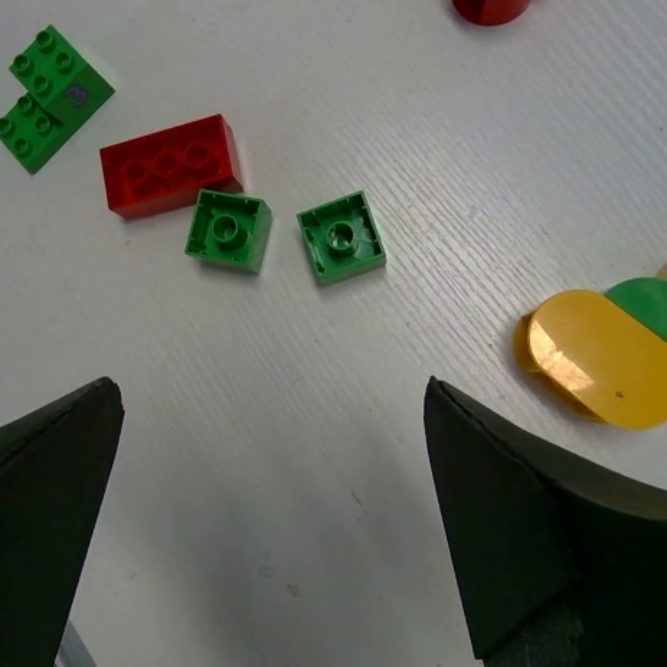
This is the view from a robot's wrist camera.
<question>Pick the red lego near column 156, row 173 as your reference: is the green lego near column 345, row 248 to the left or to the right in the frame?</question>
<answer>right</answer>
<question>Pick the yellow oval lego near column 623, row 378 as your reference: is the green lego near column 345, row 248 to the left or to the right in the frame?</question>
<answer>left</answer>
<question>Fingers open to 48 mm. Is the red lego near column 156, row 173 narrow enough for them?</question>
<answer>yes</answer>
